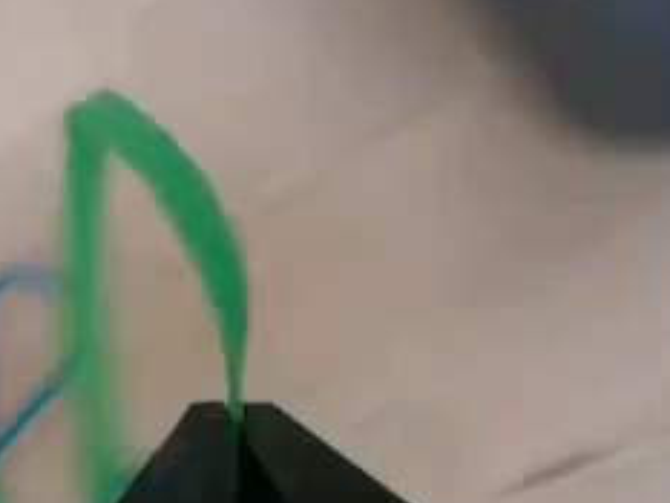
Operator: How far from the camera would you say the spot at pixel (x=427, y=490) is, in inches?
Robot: Somewhere near 9.8 in.
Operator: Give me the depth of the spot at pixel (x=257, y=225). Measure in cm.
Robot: I'd estimate 23.5 cm.
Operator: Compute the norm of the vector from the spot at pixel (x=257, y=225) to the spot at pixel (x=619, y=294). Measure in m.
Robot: That's roughly 0.096 m.
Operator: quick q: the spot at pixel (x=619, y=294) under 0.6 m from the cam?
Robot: Yes
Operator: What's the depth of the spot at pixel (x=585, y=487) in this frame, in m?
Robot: Roughly 0.261 m from the viewpoint.
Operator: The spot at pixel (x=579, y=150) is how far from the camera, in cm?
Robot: It's 25.7 cm away.
